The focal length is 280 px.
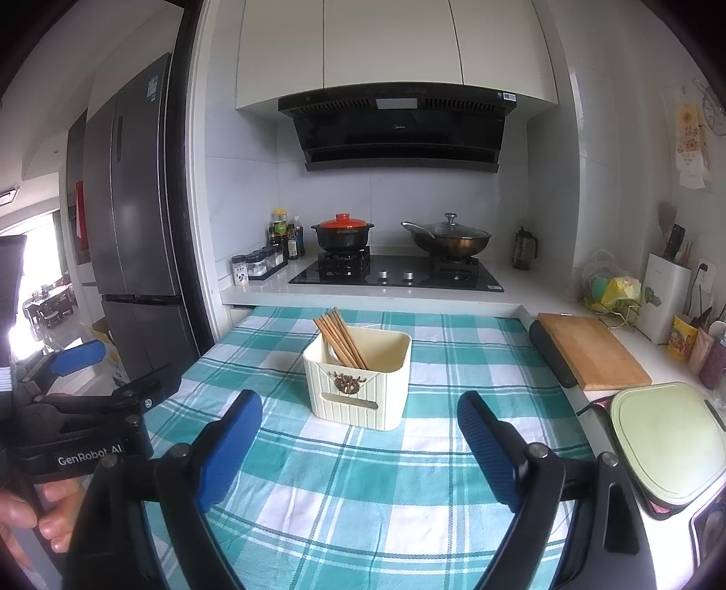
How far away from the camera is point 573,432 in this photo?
36.2 cm

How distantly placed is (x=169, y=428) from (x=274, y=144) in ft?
4.408

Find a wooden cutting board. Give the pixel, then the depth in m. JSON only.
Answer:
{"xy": [595, 354], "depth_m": 0.441}

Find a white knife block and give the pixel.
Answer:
[667,294]

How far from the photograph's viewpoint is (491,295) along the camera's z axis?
2.719 ft

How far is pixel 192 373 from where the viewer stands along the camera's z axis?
584 millimetres

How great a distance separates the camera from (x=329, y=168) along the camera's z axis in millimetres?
1166

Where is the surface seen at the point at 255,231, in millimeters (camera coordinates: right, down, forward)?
(-463, -371, 1162)

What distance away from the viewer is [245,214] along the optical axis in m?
1.066

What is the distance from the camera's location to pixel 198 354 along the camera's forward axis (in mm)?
1029

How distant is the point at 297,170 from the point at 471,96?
2.982 ft

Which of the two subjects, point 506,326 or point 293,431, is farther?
point 506,326

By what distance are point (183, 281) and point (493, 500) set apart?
3.604 feet

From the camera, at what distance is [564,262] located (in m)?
0.801

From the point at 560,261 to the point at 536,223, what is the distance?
11.36 inches

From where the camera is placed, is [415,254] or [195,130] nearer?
[195,130]

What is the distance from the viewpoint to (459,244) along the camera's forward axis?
0.905 meters

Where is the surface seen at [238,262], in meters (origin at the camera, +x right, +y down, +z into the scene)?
(-0.442, -0.190, 0.951)

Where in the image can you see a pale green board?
(667, 445)

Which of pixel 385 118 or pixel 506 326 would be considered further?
pixel 385 118
